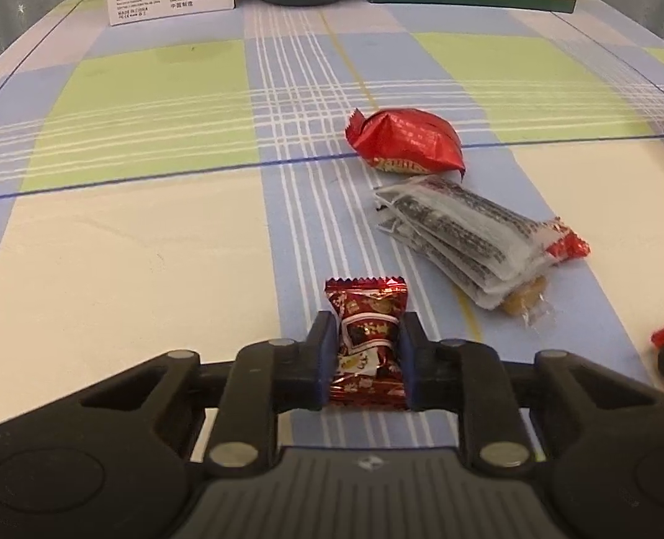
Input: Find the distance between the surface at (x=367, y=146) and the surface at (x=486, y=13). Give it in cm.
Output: approx. 32.5 centimetres
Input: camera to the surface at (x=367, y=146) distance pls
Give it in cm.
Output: approx. 22.0 centimetres
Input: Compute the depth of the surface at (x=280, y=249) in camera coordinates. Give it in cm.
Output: approx. 20.6 centimetres
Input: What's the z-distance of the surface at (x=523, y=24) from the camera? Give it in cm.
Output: approx. 41.0 centimetres
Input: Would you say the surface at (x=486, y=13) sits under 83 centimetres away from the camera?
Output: yes
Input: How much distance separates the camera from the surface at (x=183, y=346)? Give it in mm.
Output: approx. 173 millimetres
